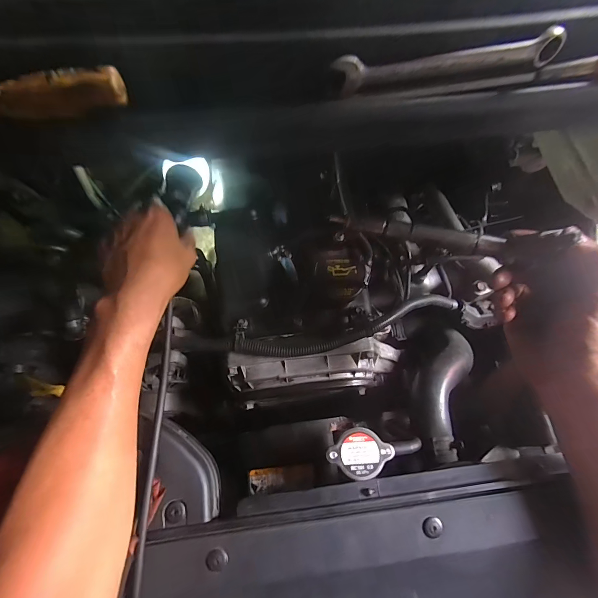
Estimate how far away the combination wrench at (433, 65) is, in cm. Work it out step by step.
Opposite edges: (334, 72), (566, 40)
Actual size parallel to the image plane ≈ 16.5 cm
Apparent size = √((566 − 334)² + (72 − 40)²) = 234 px
Focal length ≈ 320 px
Distance from the camera = focal length × actual size / apparent size = 320 × 16.5 / 234 = 22.6 cm
